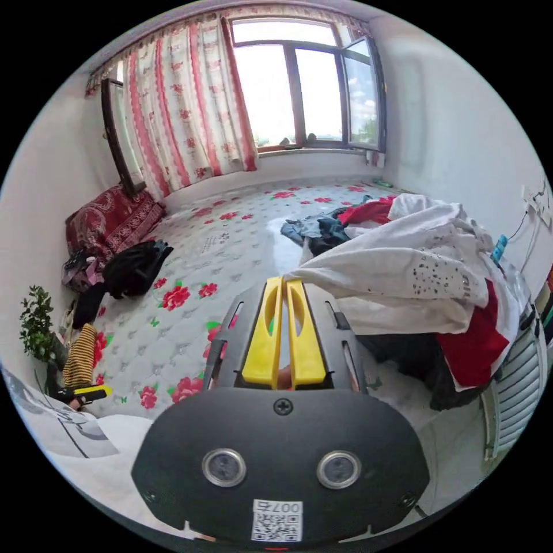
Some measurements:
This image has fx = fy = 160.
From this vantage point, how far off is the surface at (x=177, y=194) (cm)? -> 154
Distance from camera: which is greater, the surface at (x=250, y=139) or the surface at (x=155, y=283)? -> surface at (x=250, y=139)
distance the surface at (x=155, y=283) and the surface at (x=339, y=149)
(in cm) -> 222
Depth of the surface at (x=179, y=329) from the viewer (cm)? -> 53
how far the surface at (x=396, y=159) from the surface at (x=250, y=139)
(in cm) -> 174
